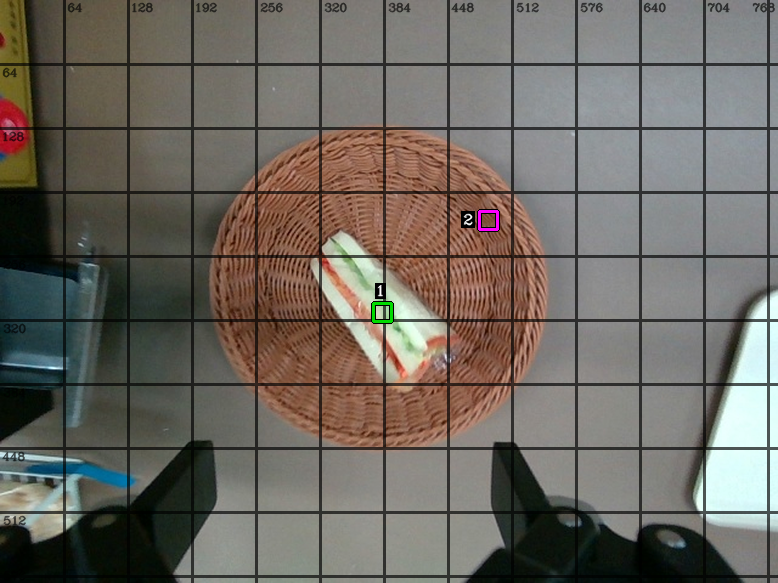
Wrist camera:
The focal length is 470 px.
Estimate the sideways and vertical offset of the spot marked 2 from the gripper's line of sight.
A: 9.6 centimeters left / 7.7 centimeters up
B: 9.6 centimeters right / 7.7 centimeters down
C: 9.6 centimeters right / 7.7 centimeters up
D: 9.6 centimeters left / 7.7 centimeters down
C
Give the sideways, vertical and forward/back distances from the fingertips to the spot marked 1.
0.6 centimeters right / 0.6 centimeters up / 20.8 centimeters forward.
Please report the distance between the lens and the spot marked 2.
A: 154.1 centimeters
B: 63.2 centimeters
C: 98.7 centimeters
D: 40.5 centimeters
D
